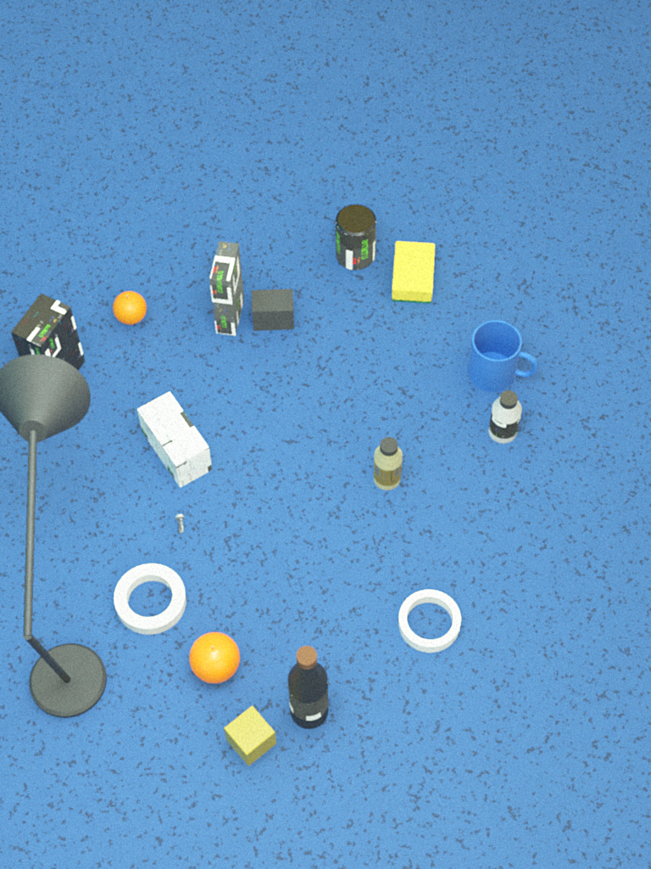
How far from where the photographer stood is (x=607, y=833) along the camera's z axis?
2214 millimetres

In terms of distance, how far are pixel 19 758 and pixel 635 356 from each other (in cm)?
127.1

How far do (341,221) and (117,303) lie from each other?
0.432 m

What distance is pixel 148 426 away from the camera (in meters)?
2.494

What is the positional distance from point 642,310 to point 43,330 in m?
1.082

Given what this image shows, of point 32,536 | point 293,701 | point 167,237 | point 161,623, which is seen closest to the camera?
point 32,536

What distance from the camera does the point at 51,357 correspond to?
2.123 meters

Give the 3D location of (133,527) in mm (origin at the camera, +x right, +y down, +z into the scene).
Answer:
(-324, 157, 2483)

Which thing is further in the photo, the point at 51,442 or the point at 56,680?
the point at 51,442

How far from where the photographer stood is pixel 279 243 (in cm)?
278.5

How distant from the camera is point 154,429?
2487 millimetres

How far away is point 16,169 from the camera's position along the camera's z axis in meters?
2.883

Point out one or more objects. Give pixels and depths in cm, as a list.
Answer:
- mug (497, 356): 264.7 cm
- sponge (413, 272): 270.1 cm

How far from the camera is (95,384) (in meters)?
2.628

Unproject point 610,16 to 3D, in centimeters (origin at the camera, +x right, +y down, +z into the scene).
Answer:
(59.8, -87.6, 308.2)

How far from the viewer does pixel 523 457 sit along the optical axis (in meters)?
2.545

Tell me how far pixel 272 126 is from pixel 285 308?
0.494 m

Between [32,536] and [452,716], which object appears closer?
[32,536]
